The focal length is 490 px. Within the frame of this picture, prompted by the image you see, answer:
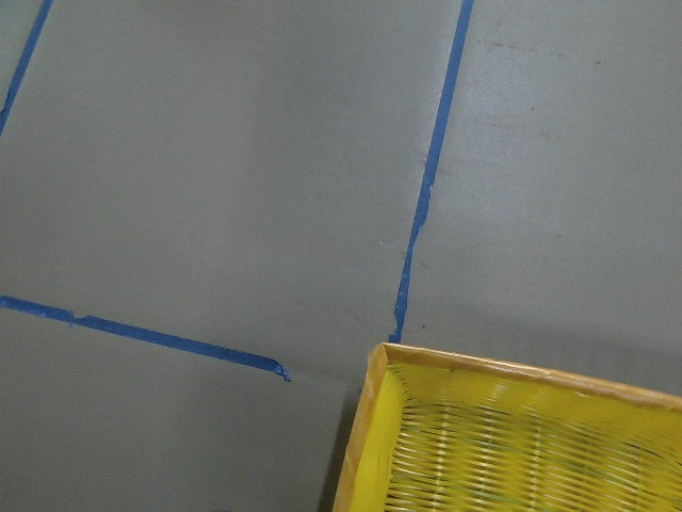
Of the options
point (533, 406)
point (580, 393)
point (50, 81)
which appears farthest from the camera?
point (50, 81)

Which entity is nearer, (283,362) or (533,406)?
(533,406)

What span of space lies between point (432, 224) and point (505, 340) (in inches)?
4.45

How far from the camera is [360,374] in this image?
1.311 feet

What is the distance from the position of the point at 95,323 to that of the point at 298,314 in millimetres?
174

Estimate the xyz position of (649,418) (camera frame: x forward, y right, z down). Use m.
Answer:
(0.334, 0.209, 0.112)

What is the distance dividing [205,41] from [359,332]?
31.3cm

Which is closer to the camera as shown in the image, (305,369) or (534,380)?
(534,380)

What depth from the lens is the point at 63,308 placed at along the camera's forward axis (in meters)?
0.42

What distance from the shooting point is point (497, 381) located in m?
0.34

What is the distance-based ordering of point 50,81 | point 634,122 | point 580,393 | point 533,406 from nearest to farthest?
point 580,393 < point 533,406 < point 634,122 < point 50,81

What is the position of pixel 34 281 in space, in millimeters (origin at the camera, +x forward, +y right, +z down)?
(430, -269, 23)

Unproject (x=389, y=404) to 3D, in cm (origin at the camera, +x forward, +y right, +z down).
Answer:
(35.0, 3.3, 10.7)

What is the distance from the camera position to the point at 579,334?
398 millimetres

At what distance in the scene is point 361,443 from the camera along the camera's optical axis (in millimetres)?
324

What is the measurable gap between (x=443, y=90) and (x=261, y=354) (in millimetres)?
285

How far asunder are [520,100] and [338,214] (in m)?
0.20

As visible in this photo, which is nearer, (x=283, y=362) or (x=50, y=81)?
(x=283, y=362)

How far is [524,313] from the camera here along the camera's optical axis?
1.326ft

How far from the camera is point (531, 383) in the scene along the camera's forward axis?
0.33m

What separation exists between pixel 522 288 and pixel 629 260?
0.302 ft

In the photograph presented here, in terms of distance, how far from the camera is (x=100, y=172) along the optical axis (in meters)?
0.45

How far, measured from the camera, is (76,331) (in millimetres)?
419
